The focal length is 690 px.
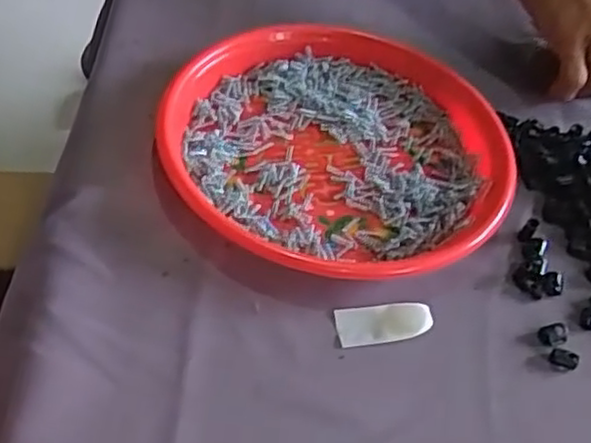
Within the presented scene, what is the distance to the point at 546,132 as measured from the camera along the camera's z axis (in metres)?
0.547

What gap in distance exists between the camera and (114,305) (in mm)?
399

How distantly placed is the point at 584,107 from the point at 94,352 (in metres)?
0.425

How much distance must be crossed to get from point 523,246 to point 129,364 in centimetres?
26.8

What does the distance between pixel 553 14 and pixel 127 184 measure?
12.86 inches

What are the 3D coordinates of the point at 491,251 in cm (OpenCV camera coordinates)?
(12.7, 2.1, 46.9)

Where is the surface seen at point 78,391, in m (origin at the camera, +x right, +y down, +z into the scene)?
(-0.119, 0.093, 0.363)

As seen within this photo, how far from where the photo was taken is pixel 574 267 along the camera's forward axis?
472 millimetres

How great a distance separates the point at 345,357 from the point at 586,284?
17.1 centimetres

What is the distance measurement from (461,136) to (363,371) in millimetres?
213

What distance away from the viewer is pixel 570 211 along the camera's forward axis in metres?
0.494

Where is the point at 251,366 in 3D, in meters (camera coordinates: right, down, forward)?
(-0.025, 0.083, 0.389)

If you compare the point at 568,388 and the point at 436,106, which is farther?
the point at 436,106

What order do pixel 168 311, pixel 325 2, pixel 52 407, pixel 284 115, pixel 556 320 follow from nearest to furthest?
pixel 52 407 → pixel 168 311 → pixel 556 320 → pixel 284 115 → pixel 325 2

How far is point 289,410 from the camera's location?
378mm

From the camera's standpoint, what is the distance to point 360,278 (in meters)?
0.420

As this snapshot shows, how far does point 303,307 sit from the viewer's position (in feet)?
1.381

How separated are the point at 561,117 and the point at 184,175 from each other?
0.304 meters

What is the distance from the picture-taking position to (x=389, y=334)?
413 mm

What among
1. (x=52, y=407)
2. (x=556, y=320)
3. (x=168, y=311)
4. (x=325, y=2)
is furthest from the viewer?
(x=325, y=2)

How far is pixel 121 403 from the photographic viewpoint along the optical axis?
0.362 meters

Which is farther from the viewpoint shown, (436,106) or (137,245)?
(436,106)

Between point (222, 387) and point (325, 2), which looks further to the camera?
point (325, 2)
